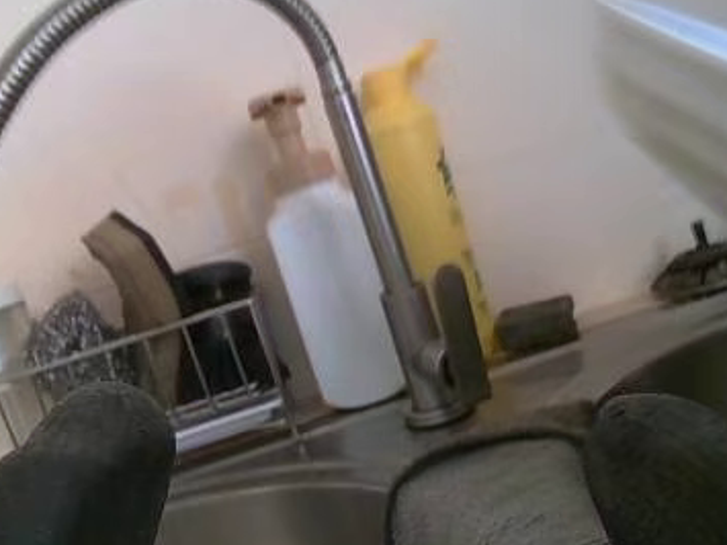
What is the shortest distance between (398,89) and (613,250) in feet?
0.601

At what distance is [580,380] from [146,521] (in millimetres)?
383

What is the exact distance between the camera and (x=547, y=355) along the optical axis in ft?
1.640

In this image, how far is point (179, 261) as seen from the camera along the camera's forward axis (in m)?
0.530

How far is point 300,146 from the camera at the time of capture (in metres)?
0.487

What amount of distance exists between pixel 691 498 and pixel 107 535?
2.20 inches

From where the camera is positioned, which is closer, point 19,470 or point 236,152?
point 19,470

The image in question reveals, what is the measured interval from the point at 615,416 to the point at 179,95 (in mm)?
466

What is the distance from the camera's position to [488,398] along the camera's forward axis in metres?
0.423

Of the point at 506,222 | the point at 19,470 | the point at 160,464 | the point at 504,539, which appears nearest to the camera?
the point at 19,470

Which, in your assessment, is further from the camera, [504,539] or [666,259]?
[666,259]

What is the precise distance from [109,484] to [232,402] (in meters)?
0.402

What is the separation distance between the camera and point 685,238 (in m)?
0.571

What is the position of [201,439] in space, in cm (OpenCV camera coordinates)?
(-9.3, 9.6, 47.0)

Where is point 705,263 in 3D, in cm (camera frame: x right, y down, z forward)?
(21.3, -0.5, 52.7)

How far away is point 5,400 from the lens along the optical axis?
1.548 feet

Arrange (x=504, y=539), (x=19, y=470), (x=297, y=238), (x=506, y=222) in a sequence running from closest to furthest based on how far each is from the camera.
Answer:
(x=19, y=470), (x=504, y=539), (x=297, y=238), (x=506, y=222)

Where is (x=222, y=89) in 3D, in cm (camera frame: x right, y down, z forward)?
(-8.9, -11.3, 52.6)

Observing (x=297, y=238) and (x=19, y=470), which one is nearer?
(x=19, y=470)

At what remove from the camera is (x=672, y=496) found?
0.272ft

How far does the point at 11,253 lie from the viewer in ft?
1.690

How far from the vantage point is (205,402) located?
472 mm

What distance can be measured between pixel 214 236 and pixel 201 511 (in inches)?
7.00
